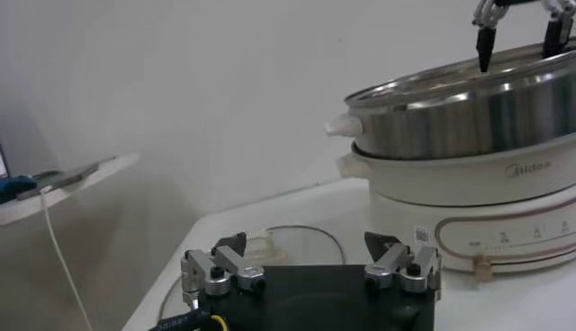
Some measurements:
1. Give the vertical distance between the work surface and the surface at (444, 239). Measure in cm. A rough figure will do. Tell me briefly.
It's 5 centimeters up.
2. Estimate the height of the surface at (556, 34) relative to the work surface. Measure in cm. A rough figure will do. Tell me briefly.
It's 23 centimeters up.
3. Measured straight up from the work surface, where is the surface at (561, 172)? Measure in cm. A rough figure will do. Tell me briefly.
Its height is 11 centimeters.
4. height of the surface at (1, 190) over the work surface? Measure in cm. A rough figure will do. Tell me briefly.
Its height is 23 centimeters.
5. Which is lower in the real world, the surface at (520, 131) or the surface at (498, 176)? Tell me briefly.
It's the surface at (498, 176).
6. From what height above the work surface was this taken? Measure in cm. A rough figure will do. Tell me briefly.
The camera is at 26 centimeters.
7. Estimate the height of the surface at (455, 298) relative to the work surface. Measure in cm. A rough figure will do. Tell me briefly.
Its height is 0 centimeters.
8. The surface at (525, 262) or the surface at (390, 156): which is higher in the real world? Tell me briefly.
The surface at (390, 156) is higher.
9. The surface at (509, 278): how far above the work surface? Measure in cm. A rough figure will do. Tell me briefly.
Its height is 0 centimeters.
